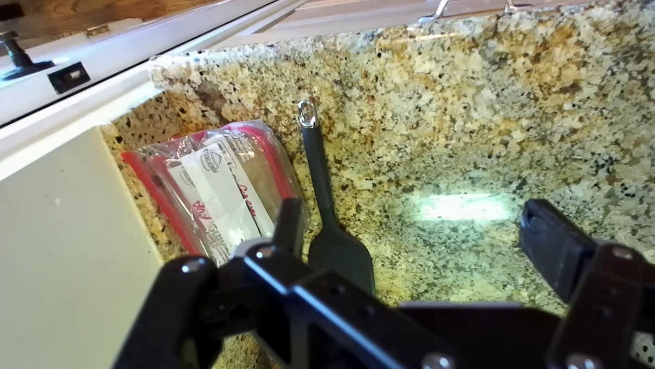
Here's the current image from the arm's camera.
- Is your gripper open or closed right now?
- My gripper is open, with its fingers spread apart.
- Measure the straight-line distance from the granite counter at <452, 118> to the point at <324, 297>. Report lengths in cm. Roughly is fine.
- Best guess: 38 centimeters.
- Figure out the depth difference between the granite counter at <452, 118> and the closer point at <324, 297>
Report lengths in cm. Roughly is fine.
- by 34 centimeters
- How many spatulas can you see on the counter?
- Just one.
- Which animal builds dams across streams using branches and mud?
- Beavers build dams across streams using branches and mud.
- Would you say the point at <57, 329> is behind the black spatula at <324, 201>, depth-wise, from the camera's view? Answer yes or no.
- no
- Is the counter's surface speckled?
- Yes, it's speckled.
